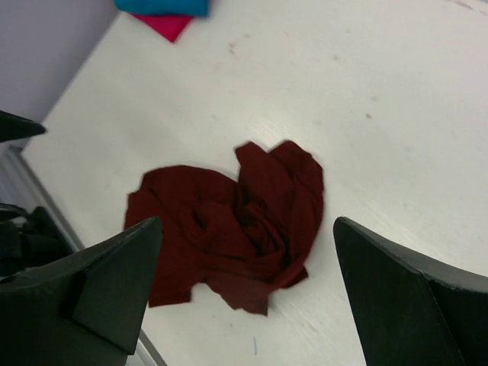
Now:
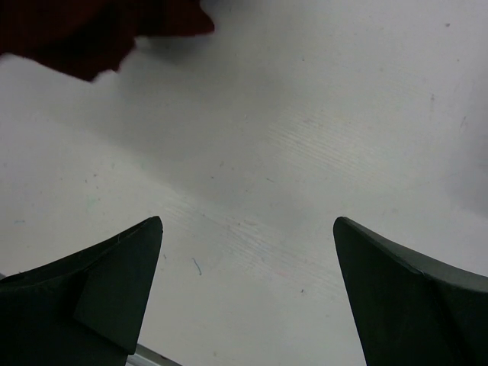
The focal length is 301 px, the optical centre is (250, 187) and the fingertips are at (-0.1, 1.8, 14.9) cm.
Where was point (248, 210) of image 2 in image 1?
[314, 316]
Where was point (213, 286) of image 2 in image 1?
out of view
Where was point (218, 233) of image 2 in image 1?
[282, 325]
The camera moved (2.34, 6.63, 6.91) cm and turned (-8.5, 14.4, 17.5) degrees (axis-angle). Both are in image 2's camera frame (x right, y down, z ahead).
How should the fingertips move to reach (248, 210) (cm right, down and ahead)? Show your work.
Same point in image 1: (314, 316)
Lens distortion: small
Without the rotation = (314, 316) rotated by (8.5, -14.4, -17.5) degrees = (264, 251)
Shift in y = 251 - 210 = 41 px
Pixels from centre = 251 - 187 = 64 px
Depth = (focal length * move down - pixels from centre * move ahead) / shift = (301 * 6.63 - 64 * 6.91) / 41 = (1995.63 - 442.24) / 41 = 1553.39 / 41 = 37.9 cm
Right of the camera: about -0.1 cm
Down from the camera: about 2.9 cm
Offset = (right, down, depth) - fingertips = (-0.1, 2.9, 37.9) - (-0.1, 1.8, 14.9) = (0.0, 1.1, 23.0) cm
Between the fingers? no
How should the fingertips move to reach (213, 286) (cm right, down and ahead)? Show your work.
Same point in image 1: out of view, so can't triangulate
Depth: about 38.3 cm
Right of the camera = (x - centre x) * depth / focal length = (213 - 250) * 38.3 / 301 = -4.7 cm
Down from the camera = (y - centre y) * depth / focal length = (286 - 187) * 38.3 / 301 = 12.6 cm
Offset = (right, down, depth) - fingertips = (-4.7, 12.6, 38.3) - (-0.1, 1.8, 14.9) = (-4.6, 10.8, 23.4) cm
Between the fingers? no
